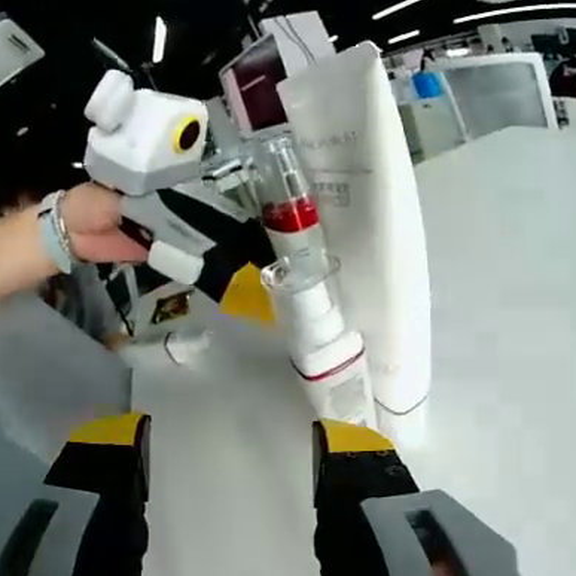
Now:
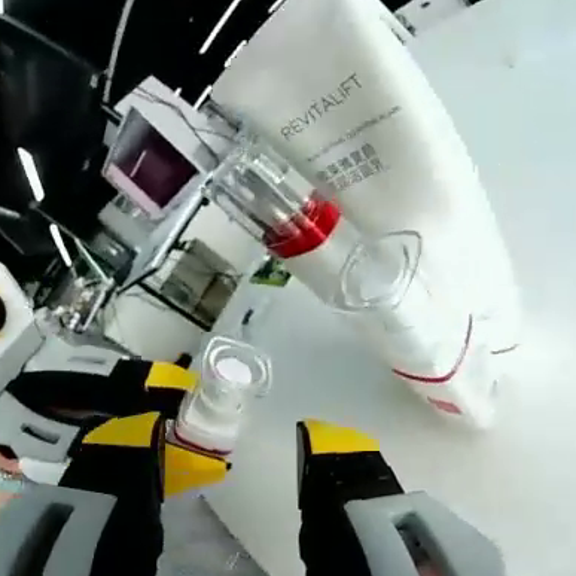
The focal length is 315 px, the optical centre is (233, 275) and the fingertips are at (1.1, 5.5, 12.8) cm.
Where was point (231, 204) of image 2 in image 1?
[253, 176]
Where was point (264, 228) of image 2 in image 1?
[265, 201]
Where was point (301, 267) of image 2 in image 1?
[279, 240]
